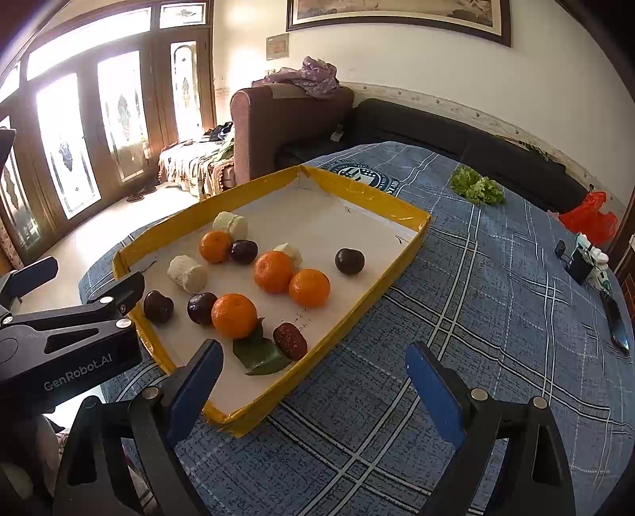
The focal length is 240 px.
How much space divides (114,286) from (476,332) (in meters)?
0.29

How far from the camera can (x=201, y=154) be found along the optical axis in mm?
1689

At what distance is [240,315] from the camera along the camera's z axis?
0.17 meters

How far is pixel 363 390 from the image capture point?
16.4 centimetres

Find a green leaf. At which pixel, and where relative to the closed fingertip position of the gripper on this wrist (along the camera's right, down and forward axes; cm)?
[260,353], offset (-4.1, 2.3, 4.2)

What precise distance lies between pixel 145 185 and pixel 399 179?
304.7 centimetres

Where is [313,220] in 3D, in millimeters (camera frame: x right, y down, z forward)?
(0, -72, 320)

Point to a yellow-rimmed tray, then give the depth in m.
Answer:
(369,191), 0.322 m

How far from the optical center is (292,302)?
0.719 feet

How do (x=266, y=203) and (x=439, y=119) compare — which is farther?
(x=439, y=119)

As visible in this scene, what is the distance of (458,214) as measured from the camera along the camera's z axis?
365 mm

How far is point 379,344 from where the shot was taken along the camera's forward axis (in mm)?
196

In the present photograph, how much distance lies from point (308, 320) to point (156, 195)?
103.96 inches

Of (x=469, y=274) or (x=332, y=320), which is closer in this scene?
(x=332, y=320)

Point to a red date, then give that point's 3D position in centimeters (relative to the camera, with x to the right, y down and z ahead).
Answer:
[289,341], at (-1.7, 4.9, 17.3)

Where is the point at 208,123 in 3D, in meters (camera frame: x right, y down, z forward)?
(-1.409, -2.027, 2.603)

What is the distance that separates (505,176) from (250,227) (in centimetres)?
147.8

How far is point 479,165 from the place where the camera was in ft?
3.53

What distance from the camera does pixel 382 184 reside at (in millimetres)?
416

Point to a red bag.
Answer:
(589, 218)
